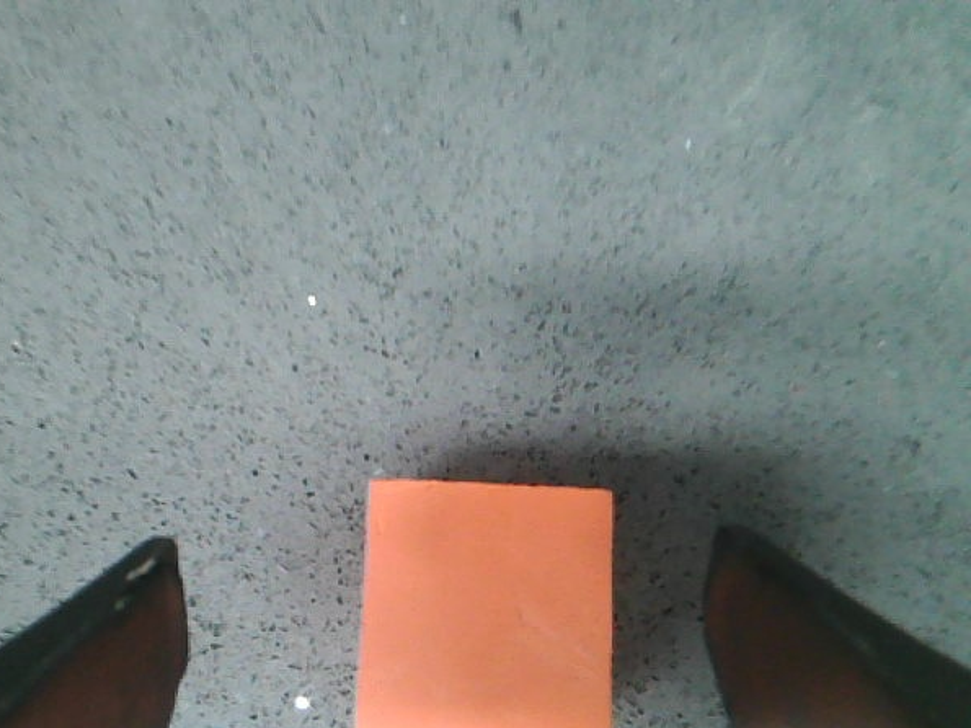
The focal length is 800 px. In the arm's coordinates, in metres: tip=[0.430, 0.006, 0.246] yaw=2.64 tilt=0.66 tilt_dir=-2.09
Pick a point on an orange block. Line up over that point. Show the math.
Orange block: at (487, 661)
Going straight down, the gripper lands at: (458, 604)
Gap right in the picture ≈ 0.006 m
Gap up in the picture ≈ -0.013 m
Picture right, in the arm's axes = (cos(yaw), sin(yaw)) = (cos(2.64), sin(2.64)) = (-0.877, 0.481)
Picture up, in the arm's axes = (-sin(yaw), cos(yaw)) = (-0.481, -0.877)
Move = gap right × picture right + gap up × picture up = 0.006 × (-0.877, 0.481) + (-0.013) × (-0.481, -0.877) = (0.001, 0.014) m
Goal = tip + move = (0.430, 0.006) + (0.001, 0.014) = (0.431, 0.020) m
Distance to move = √(0.001² + 0.014²) = 0.014 m
Lined up to begin with (within 0.02 m)? 0.014 < 0.02, so yes
